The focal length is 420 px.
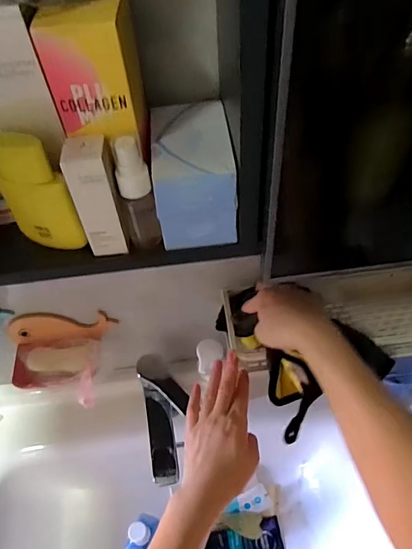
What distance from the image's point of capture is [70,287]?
656 millimetres

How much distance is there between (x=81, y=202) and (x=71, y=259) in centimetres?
8.6

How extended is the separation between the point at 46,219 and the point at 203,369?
0.996 ft

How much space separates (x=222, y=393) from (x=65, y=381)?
0.233m

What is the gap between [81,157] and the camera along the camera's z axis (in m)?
0.299

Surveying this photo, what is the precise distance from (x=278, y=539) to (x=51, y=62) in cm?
71.7

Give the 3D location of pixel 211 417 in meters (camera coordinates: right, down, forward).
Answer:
(0.006, 0.163, 0.465)

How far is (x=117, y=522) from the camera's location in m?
0.722

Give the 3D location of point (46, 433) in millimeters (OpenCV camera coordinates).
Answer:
(-282, 279, 708)

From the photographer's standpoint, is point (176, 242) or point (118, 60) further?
point (176, 242)

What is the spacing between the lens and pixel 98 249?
0.352 metres

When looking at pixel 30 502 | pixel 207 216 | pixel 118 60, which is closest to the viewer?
pixel 118 60

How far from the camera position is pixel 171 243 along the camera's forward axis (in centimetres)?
35.0

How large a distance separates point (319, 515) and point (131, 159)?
638 millimetres

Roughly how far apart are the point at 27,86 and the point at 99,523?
707mm

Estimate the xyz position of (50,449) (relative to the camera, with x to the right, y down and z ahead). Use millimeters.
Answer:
(-274, 309, 705)

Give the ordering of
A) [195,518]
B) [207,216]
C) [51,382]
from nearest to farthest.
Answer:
[207,216] < [195,518] < [51,382]

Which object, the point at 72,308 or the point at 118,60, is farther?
the point at 72,308

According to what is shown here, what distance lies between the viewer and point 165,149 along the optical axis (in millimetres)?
328

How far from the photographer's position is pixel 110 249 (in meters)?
0.352

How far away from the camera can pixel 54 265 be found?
390mm

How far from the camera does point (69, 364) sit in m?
0.590

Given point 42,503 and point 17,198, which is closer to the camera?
point 17,198
